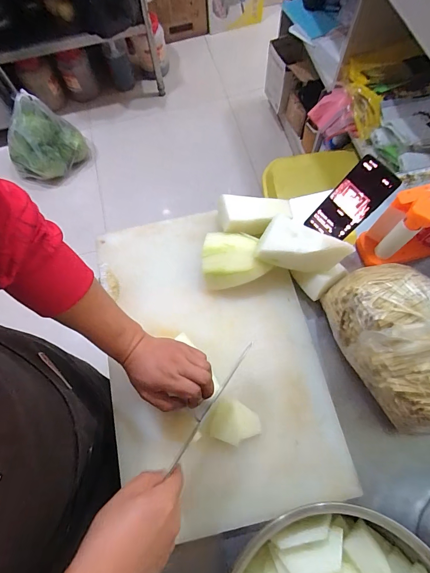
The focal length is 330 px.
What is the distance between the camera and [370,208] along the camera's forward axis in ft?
1.79

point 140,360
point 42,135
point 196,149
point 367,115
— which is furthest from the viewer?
point 196,149

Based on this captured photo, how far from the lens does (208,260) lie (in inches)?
22.87

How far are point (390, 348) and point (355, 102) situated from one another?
91.8cm

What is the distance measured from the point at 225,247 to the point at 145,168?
1.46m

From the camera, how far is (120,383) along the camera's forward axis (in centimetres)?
53.3

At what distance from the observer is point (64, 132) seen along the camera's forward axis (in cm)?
152.9

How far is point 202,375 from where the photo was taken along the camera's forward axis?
1.463 feet

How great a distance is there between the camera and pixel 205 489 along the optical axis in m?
0.48

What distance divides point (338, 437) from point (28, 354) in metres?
0.47

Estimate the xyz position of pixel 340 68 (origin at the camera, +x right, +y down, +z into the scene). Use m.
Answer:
(0.415, -0.723, 1.082)

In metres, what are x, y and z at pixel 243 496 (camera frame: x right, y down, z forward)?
(0.042, 0.307, 0.478)

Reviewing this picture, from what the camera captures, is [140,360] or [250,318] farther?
[250,318]

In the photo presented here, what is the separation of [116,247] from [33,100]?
1277 millimetres

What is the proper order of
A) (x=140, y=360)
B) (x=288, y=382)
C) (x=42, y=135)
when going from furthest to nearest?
(x=42, y=135) > (x=288, y=382) > (x=140, y=360)

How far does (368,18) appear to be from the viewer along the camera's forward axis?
3.387 feet

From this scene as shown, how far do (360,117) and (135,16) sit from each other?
106.9cm

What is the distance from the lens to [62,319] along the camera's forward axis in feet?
1.46

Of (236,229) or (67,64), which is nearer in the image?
(236,229)

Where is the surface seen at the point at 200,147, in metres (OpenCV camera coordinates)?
(-0.079, -0.770, 1.804)

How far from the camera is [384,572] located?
1.271 ft

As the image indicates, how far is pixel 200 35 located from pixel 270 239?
2001 millimetres

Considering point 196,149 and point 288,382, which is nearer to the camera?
point 288,382
